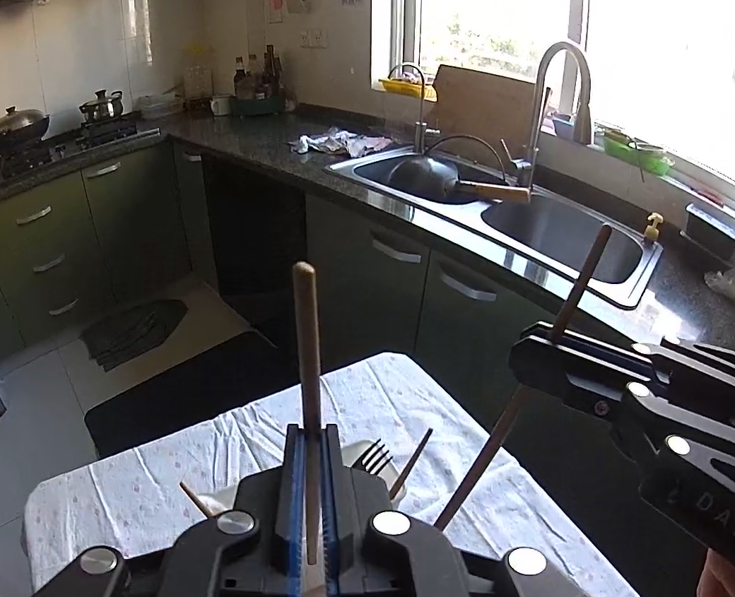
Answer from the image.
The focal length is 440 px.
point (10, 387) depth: 1.4 m
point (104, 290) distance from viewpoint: 1.7 m
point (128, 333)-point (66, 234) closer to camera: point (66, 234)
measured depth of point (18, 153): 1.3 m
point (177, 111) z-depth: 1.9 m
